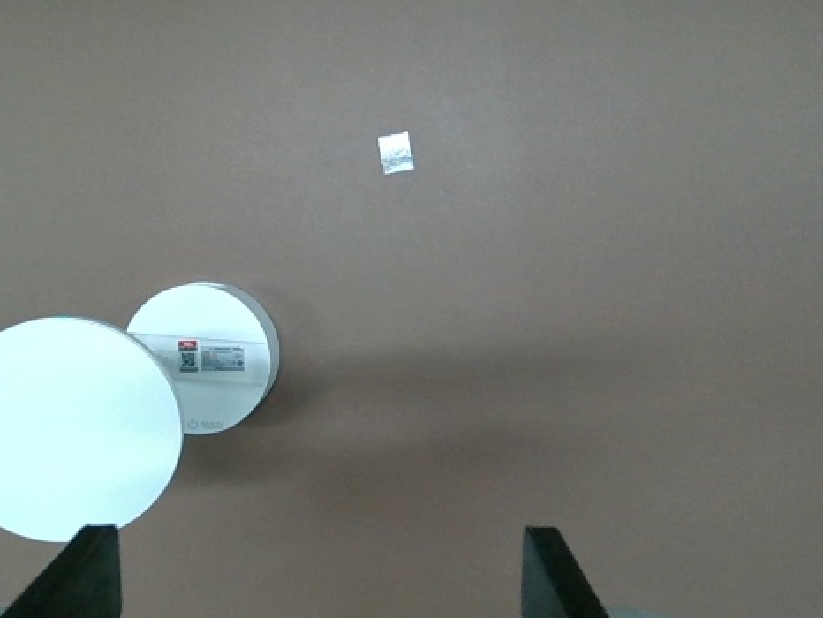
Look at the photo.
### If we only count the gripper's forward direction, how far is the white round-based stand at (212, 336) from the fingertips?
A. 0.760 m
B. 0.366 m
C. 0.176 m
B

### What's the sideways correction so the jaws line up with the white round-based stand at (212, 336)?
A. 0.109 m right
B. 0.109 m left
B

